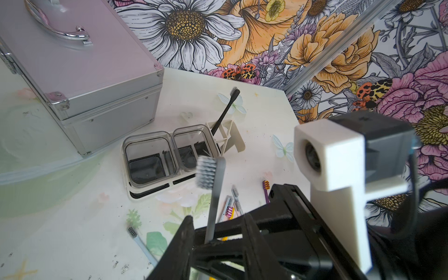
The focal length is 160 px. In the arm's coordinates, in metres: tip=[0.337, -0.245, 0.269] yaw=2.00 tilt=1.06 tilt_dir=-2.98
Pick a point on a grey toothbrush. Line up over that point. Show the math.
Grey toothbrush: at (210, 167)
Going straight down, the gripper lands at: (199, 226)
Offset right in the image ≈ -0.011 m (measured parallel to the ground, though from here the point appears right of the landing spot)
Offset up in the image ≈ 0.028 m
Image right, in the arm's axes = (cos(yaw), sin(yaw)) = (cos(2.00), sin(2.00)) = (-0.416, 0.909)
Image up, in the arm's axes = (-sin(yaw), cos(yaw)) = (-0.909, -0.416)
Move = offset right × image right + offset up × image up = -0.011 × (-0.416, 0.909) + 0.028 × (-0.909, -0.416) = (-0.021, -0.022) m
Target = tip + move = (0.337, -0.245) + (-0.021, -0.022) = (0.316, -0.267) m
Distance to move = √((-0.021)² + (-0.022)²) = 0.030 m
Lined up before the move (within 0.02 m)? 0.030 ≥ 0.02, so no
